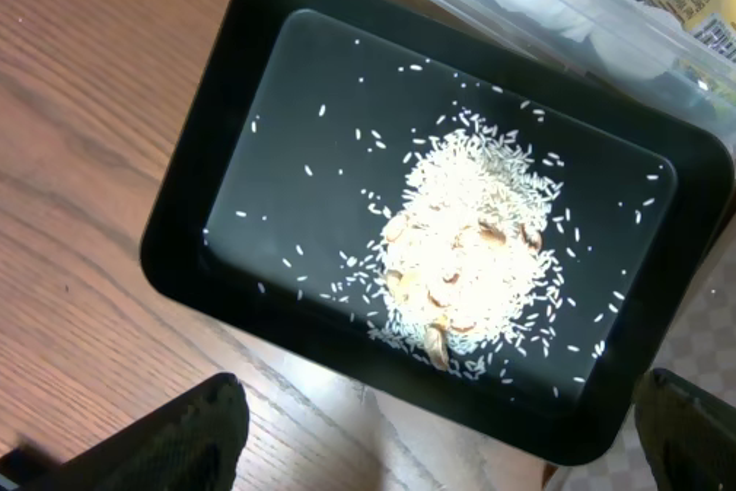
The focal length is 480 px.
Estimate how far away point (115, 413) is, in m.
0.299
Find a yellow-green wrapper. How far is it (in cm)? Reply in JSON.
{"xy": [725, 19], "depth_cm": 23.7}
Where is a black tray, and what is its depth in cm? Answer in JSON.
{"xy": [185, 244], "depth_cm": 27.7}
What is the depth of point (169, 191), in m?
0.253
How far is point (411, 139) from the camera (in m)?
0.277
